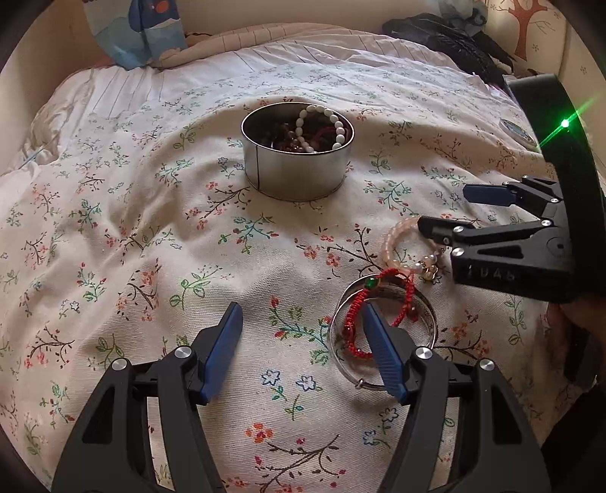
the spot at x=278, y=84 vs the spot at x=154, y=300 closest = spot at x=154, y=300
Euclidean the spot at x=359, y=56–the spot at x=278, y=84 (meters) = 0.344
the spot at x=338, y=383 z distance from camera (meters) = 0.104
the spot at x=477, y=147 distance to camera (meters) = 0.224
